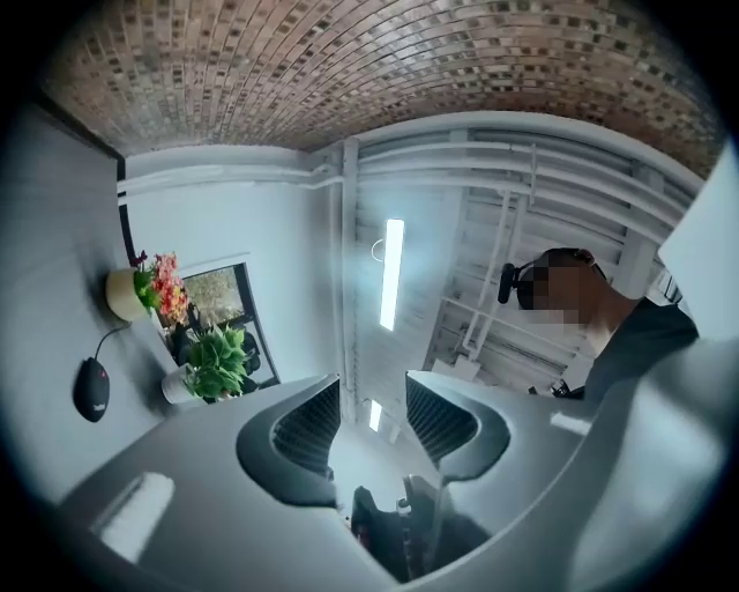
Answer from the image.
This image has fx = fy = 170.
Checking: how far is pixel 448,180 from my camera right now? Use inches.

48.8 inches

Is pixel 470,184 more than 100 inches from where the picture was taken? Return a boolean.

false

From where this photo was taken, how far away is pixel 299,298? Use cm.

264.2 centimeters

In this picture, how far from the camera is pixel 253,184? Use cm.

152.1 centimeters

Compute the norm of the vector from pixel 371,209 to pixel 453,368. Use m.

2.254 meters

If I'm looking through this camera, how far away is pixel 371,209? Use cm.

224.9 centimeters

